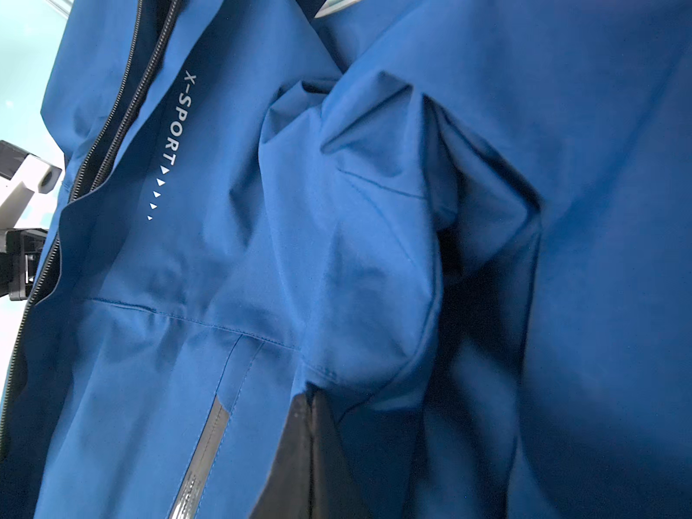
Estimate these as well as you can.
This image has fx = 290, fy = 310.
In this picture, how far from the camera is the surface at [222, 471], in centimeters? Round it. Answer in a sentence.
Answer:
In camera coordinates, the surface at [222, 471] has a depth of 14 centimeters.
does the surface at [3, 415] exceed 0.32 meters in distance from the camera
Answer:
no
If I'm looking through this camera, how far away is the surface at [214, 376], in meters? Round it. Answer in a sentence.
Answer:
The estimated depth of the surface at [214, 376] from the camera is 0.15 meters.
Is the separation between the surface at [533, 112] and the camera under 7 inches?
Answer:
yes
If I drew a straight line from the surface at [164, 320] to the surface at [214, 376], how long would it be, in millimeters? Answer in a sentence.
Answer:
The distance from the surface at [164, 320] to the surface at [214, 376] is 54 millimeters.
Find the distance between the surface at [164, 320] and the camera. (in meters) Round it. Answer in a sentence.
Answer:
The surface at [164, 320] is at a depth of 0.18 meters.
